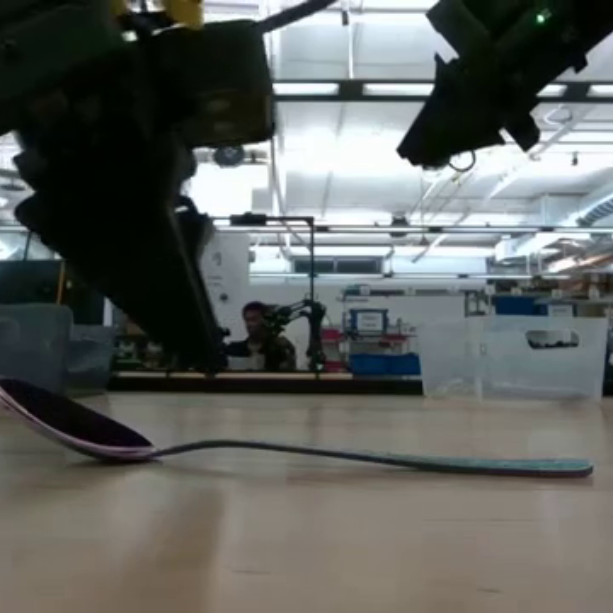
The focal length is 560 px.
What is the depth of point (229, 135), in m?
0.260
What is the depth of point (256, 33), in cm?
22.7
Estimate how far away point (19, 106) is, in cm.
14.8
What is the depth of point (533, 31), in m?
0.398
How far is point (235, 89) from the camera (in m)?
0.222
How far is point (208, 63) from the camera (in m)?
0.221
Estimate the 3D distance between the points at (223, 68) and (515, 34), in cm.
28.5
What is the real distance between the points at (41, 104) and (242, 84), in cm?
8.5
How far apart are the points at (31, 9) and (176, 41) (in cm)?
8.4
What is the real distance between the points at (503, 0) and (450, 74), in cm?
7.2
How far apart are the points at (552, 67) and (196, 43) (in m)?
0.303
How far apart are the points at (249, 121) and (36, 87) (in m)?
0.119
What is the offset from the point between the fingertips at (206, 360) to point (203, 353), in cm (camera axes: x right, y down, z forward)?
0.2, -0.5, -2.5
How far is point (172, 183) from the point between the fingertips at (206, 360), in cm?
7.0
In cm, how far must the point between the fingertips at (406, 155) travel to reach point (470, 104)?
7.4
